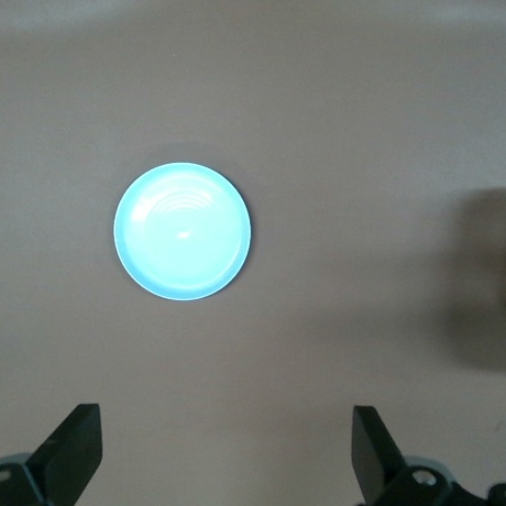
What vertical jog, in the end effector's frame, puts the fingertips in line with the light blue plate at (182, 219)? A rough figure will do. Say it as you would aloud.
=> nine centimetres up
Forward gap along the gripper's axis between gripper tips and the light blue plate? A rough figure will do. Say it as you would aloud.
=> forty-three centimetres
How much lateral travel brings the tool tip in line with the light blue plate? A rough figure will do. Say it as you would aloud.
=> nine centimetres left
